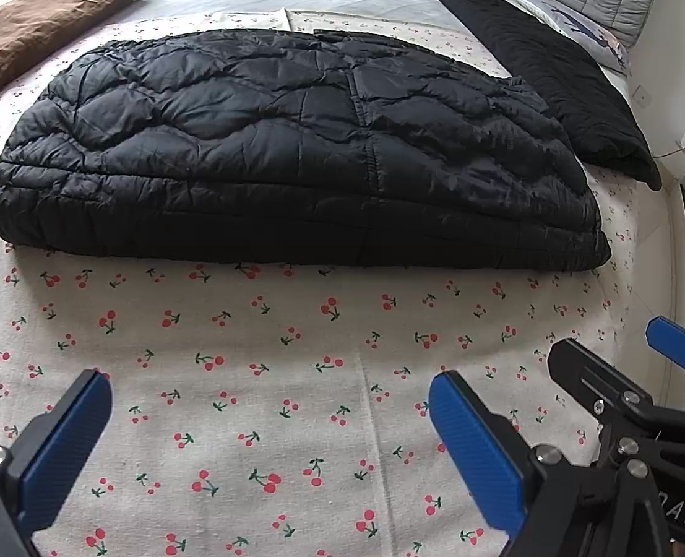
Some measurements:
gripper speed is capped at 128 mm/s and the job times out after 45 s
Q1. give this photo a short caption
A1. robot gripper over a bed with dark bedding

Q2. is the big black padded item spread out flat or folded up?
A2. folded up

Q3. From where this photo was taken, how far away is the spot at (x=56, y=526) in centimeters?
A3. 14.4 cm

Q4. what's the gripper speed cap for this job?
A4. 128 mm/s

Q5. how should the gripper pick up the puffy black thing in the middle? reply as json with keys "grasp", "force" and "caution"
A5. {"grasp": "pinch a thick fold along the near edge", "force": "gentle but firm", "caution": "don't grab the printed sheet underneath"}

